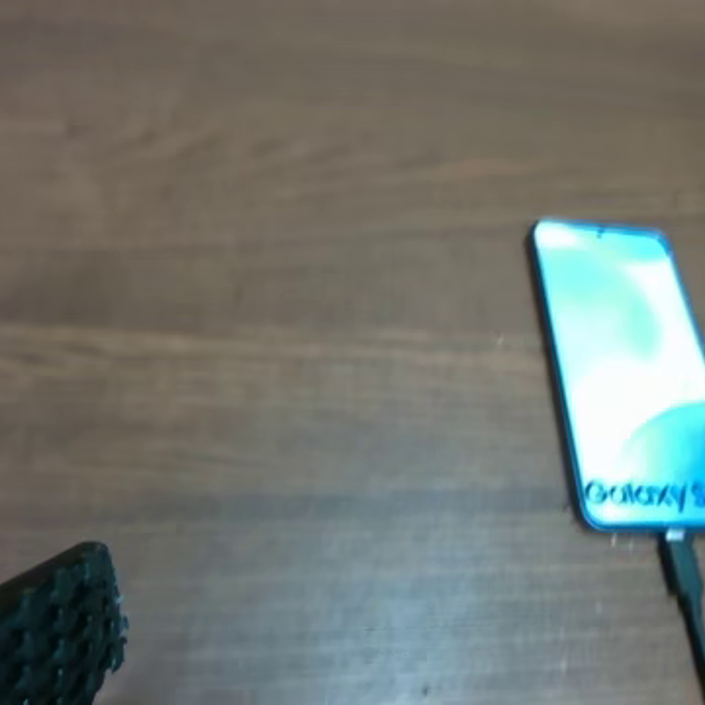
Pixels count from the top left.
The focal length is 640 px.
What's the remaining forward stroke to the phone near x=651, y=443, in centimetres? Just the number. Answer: 14.6
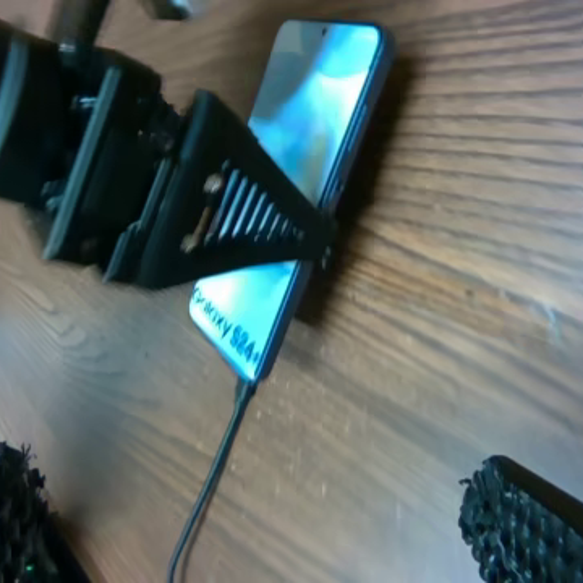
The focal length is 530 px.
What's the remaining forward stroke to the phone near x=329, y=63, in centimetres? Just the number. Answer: 16.4
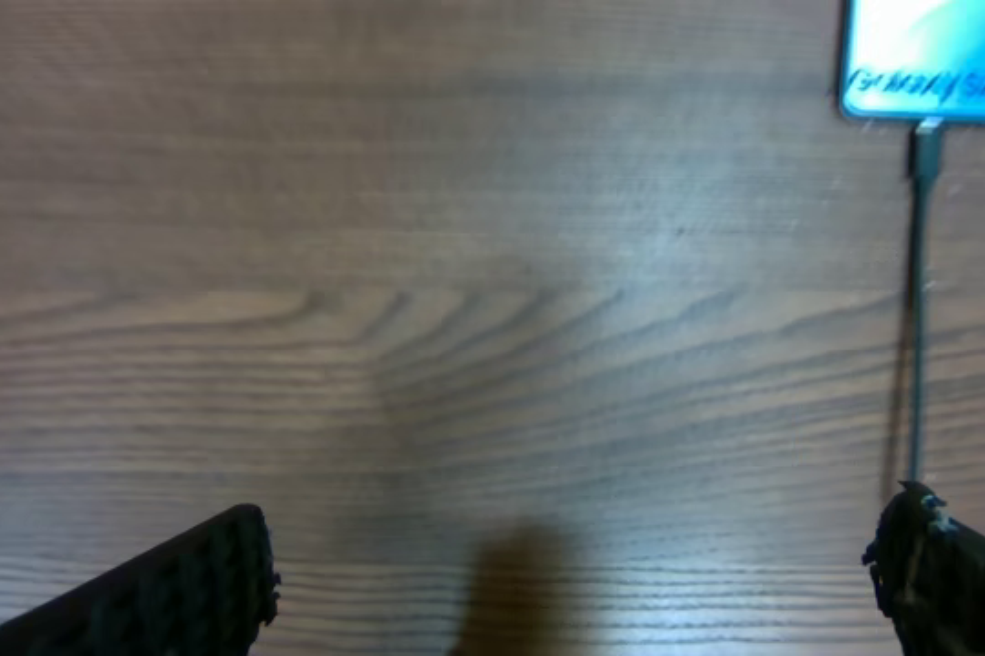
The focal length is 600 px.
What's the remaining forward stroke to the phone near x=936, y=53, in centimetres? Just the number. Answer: 19.1
